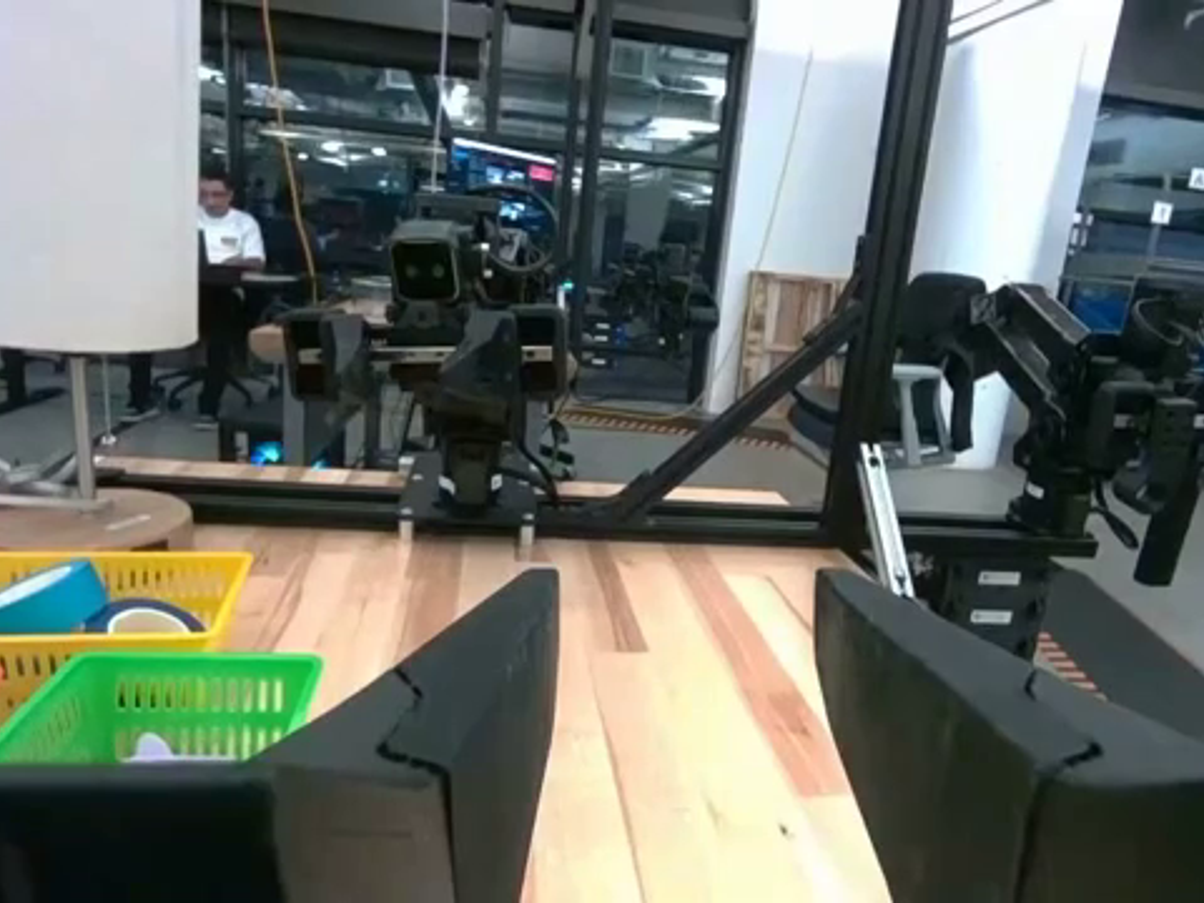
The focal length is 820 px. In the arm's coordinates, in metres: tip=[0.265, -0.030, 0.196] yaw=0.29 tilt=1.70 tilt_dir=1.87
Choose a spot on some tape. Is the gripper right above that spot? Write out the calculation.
Tape: at (89, 603)
Spot straight below the gripper: below the picture
Error right in the picture ≈ -0.278 m
Error up in the picture ≈ 0.298 m
Picture right, in the arm's axes = (cos(yaw), sin(yaw)) = (cos(0.29), sin(0.29)) = (0.958, 0.286)
Picture up, in the arm's axes = (-sin(yaw), cos(yaw)) = (-0.286, 0.958)
Move = error right × picture right + error up × picture up = -0.278 × (0.958, 0.286) + 0.298 × (-0.286, 0.958) = (-0.352, 0.206) m
Goal = tip + move = (0.265, -0.030) + (-0.352, 0.206) = (-0.087, 0.176) m
Length of the move = √((-0.352)² + 0.206²) = 0.408 m
Lined up (within 0.02 m)? 0.408 ≥ 0.02, so no
